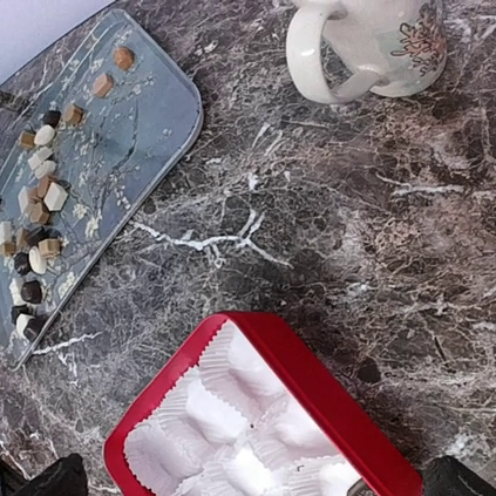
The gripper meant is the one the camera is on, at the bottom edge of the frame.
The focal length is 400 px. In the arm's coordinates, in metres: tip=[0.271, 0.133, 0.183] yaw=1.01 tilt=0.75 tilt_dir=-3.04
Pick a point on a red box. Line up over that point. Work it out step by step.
Red box: at (313, 386)
Where the gripper would land: (392, 389)
Error right in the picture ≈ -0.041 m
Error up in the picture ≈ 0.006 m
Picture right, in the arm's axes = (cos(yaw), sin(yaw)) = (cos(1.01), sin(1.01)) = (0.532, 0.847)
Picture up, in the arm's axes = (-sin(yaw), cos(yaw)) = (-0.847, 0.532)
Move = error right · picture right + error up · picture up = -0.041 · (0.532, 0.847) + 0.006 · (-0.847, 0.532) = (-0.027, -0.032) m
New position = tip + move = (0.271, 0.133) + (-0.027, -0.032) = (0.244, 0.101) m
Distance to move = √((-0.027)² + (-0.032)²) = 0.042 m
Already lined up (within 0.02 m)? 0.042 ≥ 0.02, so no
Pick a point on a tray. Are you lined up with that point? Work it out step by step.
Tray: at (136, 131)
Where the gripper would land: (392, 389)
Error right in the picture ≈ -0.238 m
Error up in the picture ≈ 0.242 m
Picture right, in the arm's axes = (cos(yaw), sin(yaw)) = (cos(1.01), sin(1.01)) = (0.532, 0.847)
Picture up, in the arm's axes = (-sin(yaw), cos(yaw)) = (-0.847, 0.532)
Move = error right · picture right + error up · picture up = -0.238 · (0.532, 0.847) + 0.242 · (-0.847, 0.532) = (-0.332, -0.073) m
New position = tip + move = (0.271, 0.133) + (-0.332, -0.073) = (-0.061, 0.060) m
Distance to move = √((-0.332)² + (-0.073)²) = 0.340 m
Lined up (within 0.02 m)? 0.340 ≥ 0.02, so no
